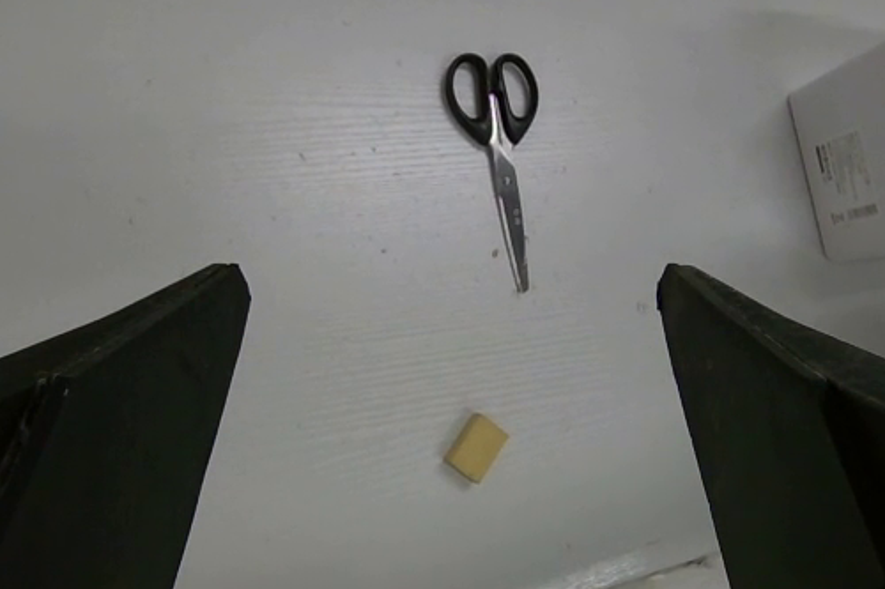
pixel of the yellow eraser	column 477, row 448
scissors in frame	1.
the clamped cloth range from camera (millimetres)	Not in the image.
